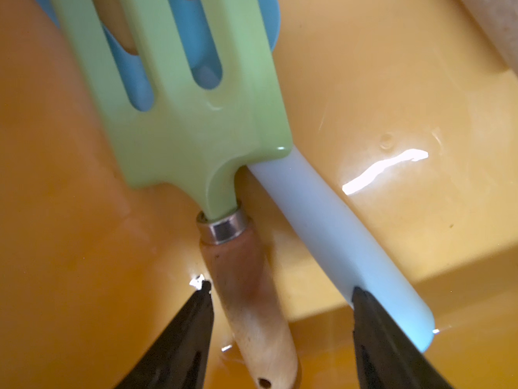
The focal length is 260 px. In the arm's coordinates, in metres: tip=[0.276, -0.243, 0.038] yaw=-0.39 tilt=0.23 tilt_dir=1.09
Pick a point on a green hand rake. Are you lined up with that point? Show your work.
Green hand rake: at (188, 123)
Spot straight below the gripper: (278, 280)
Offset right in the picture ≈ -0.029 m
Offset up in the picture ≈ 0.063 m
Picture right, in the arm's axes = (cos(yaw), sin(yaw)) = (cos(-0.39), sin(-0.39)) = (0.925, -0.380)
Picture up, in the arm's axes = (-sin(yaw), cos(yaw)) = (0.380, 0.925)
Move = offset right * picture right + offset up * picture up = -0.029 * (0.925, -0.380) + 0.063 * (0.380, 0.925) = (-0.003, 0.069) m
New position = tip + move = (0.276, -0.243) + (-0.003, 0.069) = (0.273, -0.174) m
Length of the move = sqrt((-0.003)^2 + 0.069^2) = 0.069 m
Lined up (within 0.02 m)? 0.069 >= 0.02, so no
